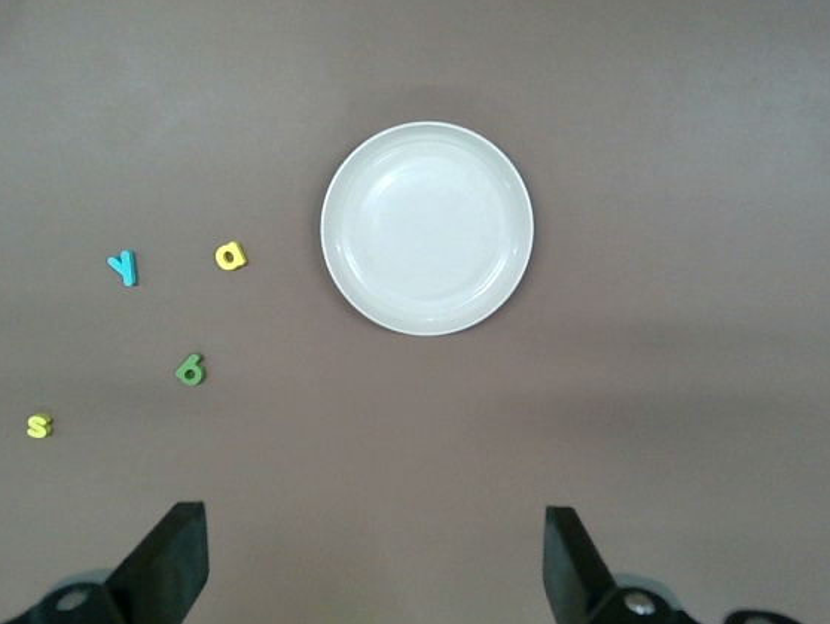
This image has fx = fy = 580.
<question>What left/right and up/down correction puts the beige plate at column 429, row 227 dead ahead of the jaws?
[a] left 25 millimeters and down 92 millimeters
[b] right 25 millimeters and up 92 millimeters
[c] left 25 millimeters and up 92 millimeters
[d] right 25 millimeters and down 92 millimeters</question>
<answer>[b] right 25 millimeters and up 92 millimeters</answer>
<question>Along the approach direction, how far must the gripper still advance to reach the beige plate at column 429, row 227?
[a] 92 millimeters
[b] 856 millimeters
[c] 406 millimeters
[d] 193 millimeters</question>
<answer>[c] 406 millimeters</answer>
